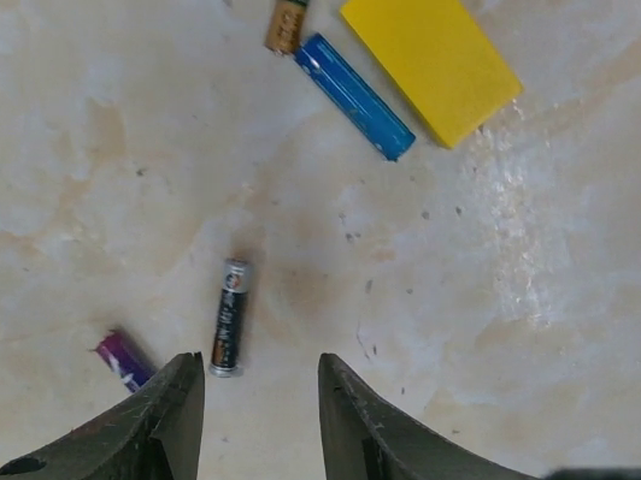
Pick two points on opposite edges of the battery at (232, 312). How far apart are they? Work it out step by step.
True span ≈ 4.2 cm
Edges: (223, 377), (241, 259)
Span in pixels = √((241 - 223)² + (377 - 259)²) = 119 px
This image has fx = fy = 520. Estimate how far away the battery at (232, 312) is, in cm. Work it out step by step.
Distance from the camera = focal length · true span / span in pixels = 520 · 4.2 / 119 = 18.4 cm
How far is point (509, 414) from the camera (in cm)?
18.3
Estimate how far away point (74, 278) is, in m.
0.190
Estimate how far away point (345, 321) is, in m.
0.181
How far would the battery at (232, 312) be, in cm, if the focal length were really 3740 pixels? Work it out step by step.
Distance from the camera = focal length · true span / span in pixels = 3740 · 4.2 / 119 = 132.0 cm
